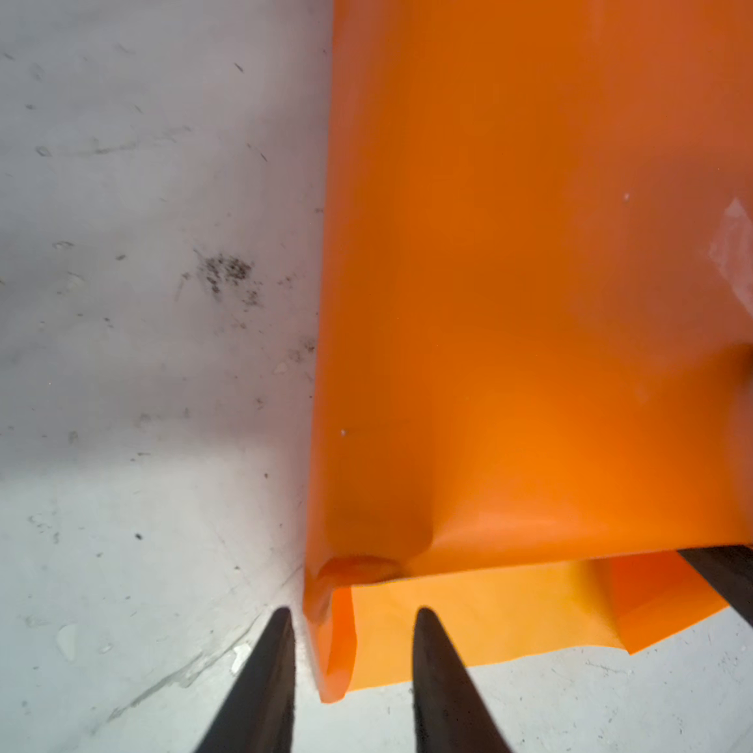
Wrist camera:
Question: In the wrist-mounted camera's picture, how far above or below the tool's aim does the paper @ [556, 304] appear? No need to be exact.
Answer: 58mm up.

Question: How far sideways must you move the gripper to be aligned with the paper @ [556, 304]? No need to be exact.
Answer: 46mm right.

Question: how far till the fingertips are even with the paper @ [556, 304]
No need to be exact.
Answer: 35mm.

